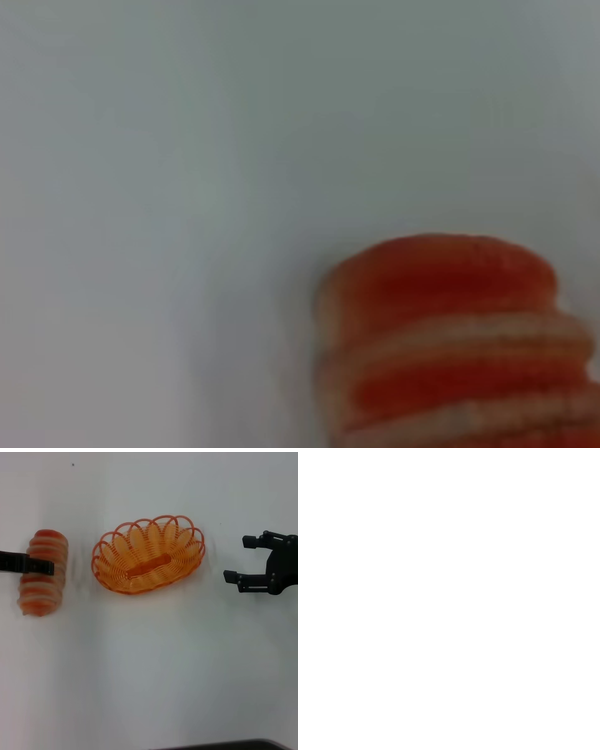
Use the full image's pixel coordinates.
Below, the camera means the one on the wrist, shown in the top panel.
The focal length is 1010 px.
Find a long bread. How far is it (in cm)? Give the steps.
Position in the image: (466, 367)
Endpoints: (318, 358), (590, 358)
Apparent size = 590 - 318 = 272 px
Actual size: about 5.3 cm
Depth = focal length * actual size / apparent size = 1010 * 5.3 / 272 = 19.7 cm
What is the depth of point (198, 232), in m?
0.23
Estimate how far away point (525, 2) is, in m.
0.29
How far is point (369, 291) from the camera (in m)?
0.20
